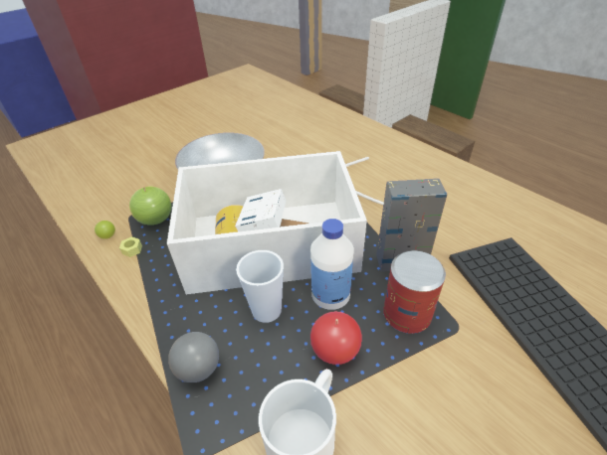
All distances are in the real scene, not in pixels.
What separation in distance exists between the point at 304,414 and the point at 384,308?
197 millimetres

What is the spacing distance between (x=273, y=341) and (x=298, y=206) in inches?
12.35

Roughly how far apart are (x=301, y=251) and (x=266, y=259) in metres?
0.065

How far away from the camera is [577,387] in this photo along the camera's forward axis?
1.697 feet

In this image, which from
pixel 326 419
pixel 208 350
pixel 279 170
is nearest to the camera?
pixel 326 419

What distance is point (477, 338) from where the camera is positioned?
59.4 cm

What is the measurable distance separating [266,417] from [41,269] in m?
1.622

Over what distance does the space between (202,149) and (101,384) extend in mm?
895

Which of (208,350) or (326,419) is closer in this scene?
(326,419)

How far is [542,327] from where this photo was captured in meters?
0.585

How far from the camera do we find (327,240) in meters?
0.560

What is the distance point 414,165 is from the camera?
3.052 ft

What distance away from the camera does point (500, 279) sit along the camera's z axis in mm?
653

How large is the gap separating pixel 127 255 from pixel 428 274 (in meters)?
0.529

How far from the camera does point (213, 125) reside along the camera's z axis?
109.8 centimetres

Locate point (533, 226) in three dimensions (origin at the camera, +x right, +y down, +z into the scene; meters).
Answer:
(0.445, -0.003, 0.768)

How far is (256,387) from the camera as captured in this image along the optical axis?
0.547 metres

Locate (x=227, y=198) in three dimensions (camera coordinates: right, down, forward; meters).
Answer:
(-0.149, -0.058, 0.786)

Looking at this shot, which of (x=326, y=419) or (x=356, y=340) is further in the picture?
(x=356, y=340)

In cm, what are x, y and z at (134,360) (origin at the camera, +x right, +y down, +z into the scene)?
(-57.7, 45.5, 137.0)

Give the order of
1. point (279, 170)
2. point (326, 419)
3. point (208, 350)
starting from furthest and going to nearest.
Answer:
point (279, 170)
point (208, 350)
point (326, 419)

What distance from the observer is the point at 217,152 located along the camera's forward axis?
95.7cm
